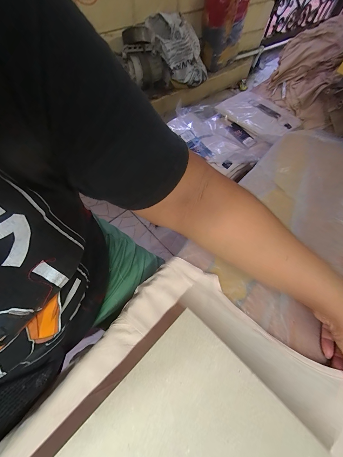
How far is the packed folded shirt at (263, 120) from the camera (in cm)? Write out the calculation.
Edge pixels: (215, 107), (300, 124)
Physical size ≈ 30.3 cm
Size in pixels = √((300 - 215)² + (124 - 107)²) = 87 px
Focal length ≈ 210 px
Depth = focal length · physical size / size in pixels = 210 · 30.3 / 87 = 73.1 cm
